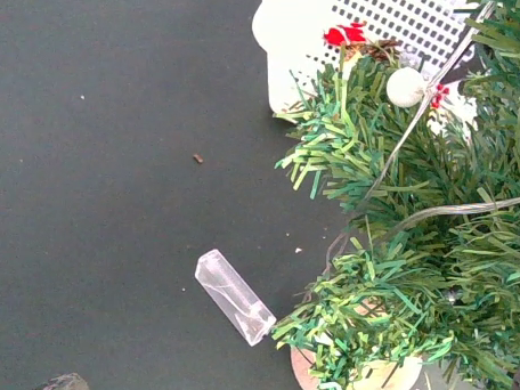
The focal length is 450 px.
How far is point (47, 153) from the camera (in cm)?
37.7
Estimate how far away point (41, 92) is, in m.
0.40
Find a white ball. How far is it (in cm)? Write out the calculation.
Position in the image: (406, 82)
Endpoints: (402, 106), (409, 68)
Span in the image = √((409 - 402)² + (106 - 68)²) = 39 px
Real span ≈ 1.6 cm
Distance from the camera = focal length × real span / span in the image = 450 × 1.6 / 39 = 18.5 cm
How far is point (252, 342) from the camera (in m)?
0.35
